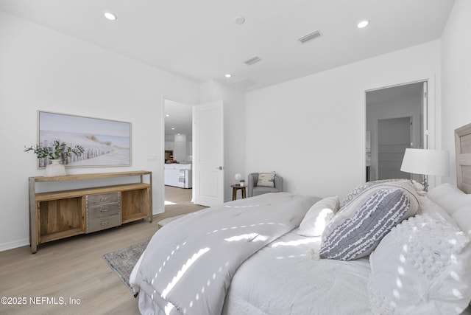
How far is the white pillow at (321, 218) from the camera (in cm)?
136.9
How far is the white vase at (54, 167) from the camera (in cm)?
266.8
